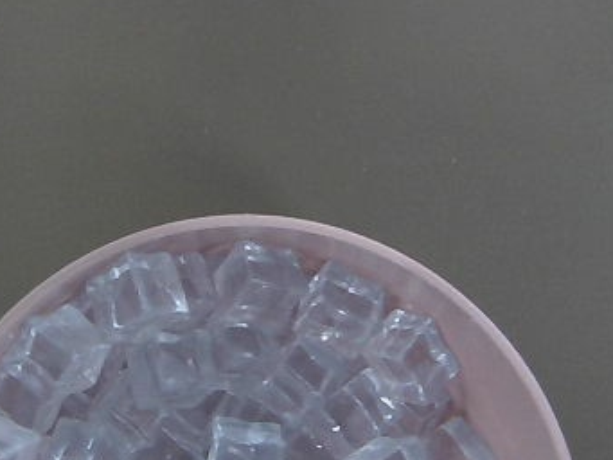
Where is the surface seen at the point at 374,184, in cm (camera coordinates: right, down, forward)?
(2.8, -1.9, 35.1)

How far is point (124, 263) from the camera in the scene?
0.815 feet

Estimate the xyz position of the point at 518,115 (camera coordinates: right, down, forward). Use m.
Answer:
(0.089, -0.048, 0.359)

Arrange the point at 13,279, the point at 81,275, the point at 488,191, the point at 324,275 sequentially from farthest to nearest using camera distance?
the point at 488,191, the point at 13,279, the point at 324,275, the point at 81,275

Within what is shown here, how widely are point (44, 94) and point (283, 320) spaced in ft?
0.459

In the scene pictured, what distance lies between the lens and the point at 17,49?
0.330 meters

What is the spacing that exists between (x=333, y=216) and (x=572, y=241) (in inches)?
3.99

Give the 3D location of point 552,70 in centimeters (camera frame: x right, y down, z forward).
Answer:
(10.4, -6.8, 36.1)

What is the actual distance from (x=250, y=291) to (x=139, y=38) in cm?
12.8

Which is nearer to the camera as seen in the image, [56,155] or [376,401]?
[376,401]

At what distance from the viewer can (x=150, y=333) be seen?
26.4 centimetres

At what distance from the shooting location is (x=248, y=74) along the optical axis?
13.52 inches

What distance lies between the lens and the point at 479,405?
0.293 meters

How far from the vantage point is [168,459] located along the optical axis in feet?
0.951

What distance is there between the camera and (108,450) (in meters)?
0.278

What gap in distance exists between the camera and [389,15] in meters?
0.351

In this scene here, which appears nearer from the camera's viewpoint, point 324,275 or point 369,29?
point 324,275

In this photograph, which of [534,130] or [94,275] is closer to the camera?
[94,275]

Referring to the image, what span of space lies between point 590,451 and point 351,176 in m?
0.150

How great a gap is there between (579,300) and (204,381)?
170 millimetres

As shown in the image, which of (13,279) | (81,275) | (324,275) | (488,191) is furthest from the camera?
(488,191)

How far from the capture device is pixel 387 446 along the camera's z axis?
29.2 cm

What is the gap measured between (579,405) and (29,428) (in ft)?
0.735
